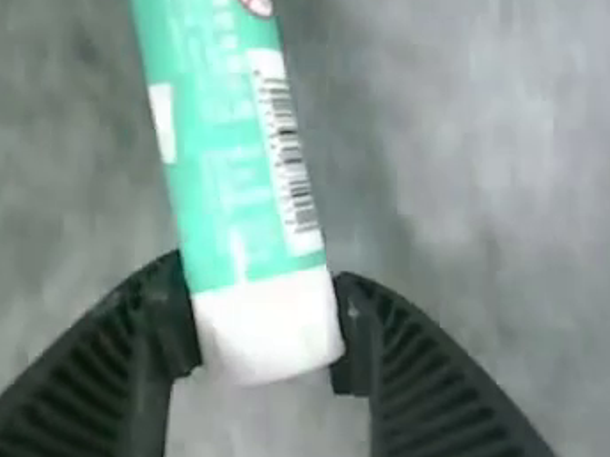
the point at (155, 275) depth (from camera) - 12 cm
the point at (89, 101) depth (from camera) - 15 cm
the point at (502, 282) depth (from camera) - 15 cm
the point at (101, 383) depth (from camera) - 10 cm
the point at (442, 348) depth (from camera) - 11 cm
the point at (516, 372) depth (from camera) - 16 cm
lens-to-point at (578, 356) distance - 16 cm
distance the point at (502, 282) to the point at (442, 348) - 5 cm
